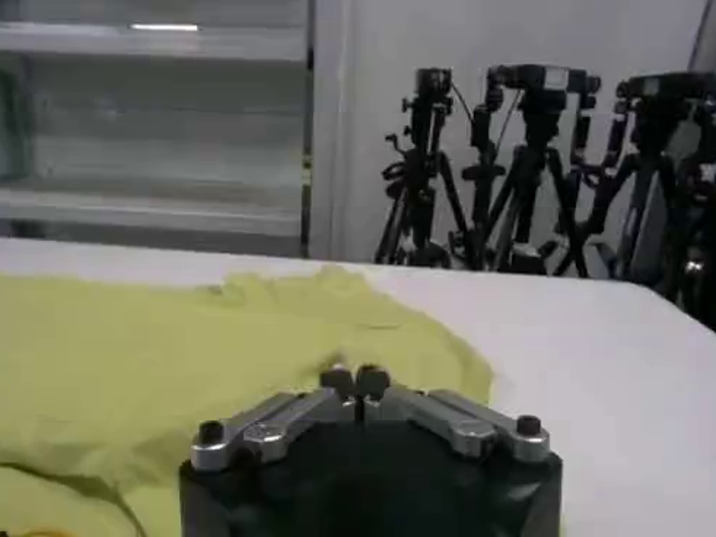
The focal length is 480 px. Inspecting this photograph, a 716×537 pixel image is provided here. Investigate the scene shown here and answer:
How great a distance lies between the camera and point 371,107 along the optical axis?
149.5cm

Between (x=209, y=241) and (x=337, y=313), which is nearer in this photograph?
(x=337, y=313)

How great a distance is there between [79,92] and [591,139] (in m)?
1.481

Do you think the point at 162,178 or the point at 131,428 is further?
the point at 162,178

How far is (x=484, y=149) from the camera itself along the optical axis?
1.118 m

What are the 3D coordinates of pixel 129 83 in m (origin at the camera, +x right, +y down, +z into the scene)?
(-0.646, -0.518, 1.341)

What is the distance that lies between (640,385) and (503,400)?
11.7cm

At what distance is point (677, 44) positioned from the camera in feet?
4.780

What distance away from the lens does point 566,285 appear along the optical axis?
575mm

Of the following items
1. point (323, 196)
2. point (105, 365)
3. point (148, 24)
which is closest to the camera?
point (105, 365)

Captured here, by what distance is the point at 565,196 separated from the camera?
1.211 metres

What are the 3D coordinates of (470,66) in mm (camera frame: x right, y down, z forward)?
(338, -609, 1478)

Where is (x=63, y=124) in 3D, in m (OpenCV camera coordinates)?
(-0.859, -0.418, 1.377)

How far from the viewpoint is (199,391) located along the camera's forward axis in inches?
12.59

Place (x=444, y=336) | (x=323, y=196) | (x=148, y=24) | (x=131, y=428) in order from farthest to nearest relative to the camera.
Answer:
(x=148, y=24)
(x=323, y=196)
(x=444, y=336)
(x=131, y=428)

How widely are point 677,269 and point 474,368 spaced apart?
3.078 feet

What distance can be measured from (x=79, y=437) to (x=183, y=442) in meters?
0.058

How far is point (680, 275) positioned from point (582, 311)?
710 mm

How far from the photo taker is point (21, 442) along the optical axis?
25.0 cm

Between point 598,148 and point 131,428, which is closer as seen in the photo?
point 131,428

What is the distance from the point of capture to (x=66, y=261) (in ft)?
1.812

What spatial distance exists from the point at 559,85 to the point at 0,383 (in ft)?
3.820

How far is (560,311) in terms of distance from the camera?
1.637 feet
